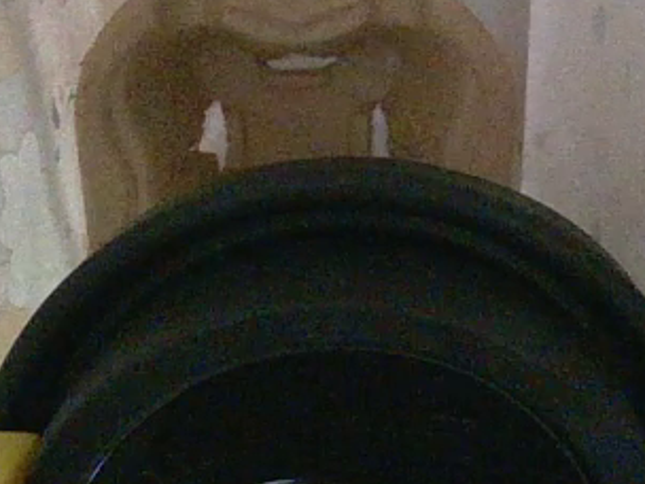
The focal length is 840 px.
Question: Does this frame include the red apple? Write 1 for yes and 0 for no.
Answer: 0

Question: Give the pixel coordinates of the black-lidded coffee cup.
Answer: 353,419

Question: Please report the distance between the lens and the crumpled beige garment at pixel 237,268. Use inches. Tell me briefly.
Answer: I don't see any crumpled beige garment in this image.

